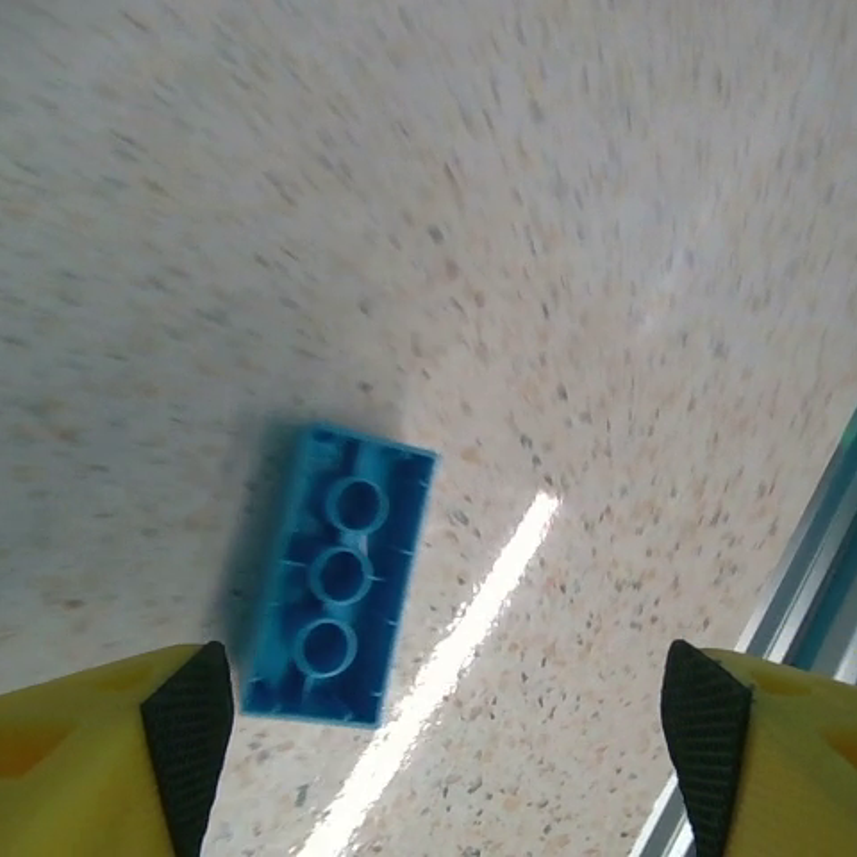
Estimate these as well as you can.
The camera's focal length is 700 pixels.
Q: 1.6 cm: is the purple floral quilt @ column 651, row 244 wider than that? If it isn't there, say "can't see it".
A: can't see it
